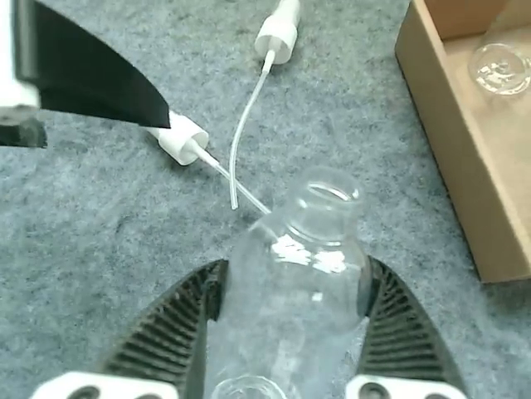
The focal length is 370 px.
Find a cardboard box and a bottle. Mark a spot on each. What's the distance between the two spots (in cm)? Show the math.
Cardboard box: pixel (478, 132), depth: about 17.8 cm
Bottle: pixel (295, 302), depth: about 12.3 cm
Gap across the image: about 11.1 cm
Depth gap = 17.8 - 12.3 = 5.5 cm
Total distance = sqrt(gap across the image^2 + depth gap^2) = sqrt(11.1^2 + 5.5^2) = 12.4 cm
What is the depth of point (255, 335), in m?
0.128
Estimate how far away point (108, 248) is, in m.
0.202
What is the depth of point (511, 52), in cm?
23.7
